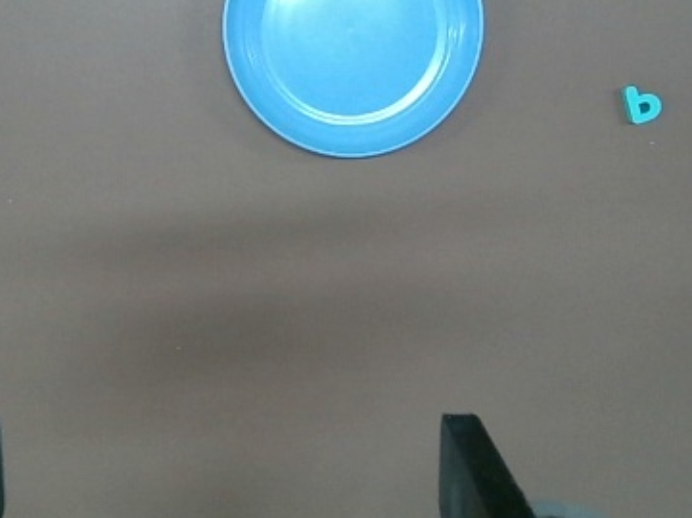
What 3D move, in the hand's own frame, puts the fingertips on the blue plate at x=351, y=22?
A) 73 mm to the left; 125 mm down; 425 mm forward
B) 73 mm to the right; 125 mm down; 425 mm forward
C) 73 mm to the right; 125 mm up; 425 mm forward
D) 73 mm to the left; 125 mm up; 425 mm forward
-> C
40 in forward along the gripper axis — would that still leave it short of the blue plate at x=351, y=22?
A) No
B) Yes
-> A
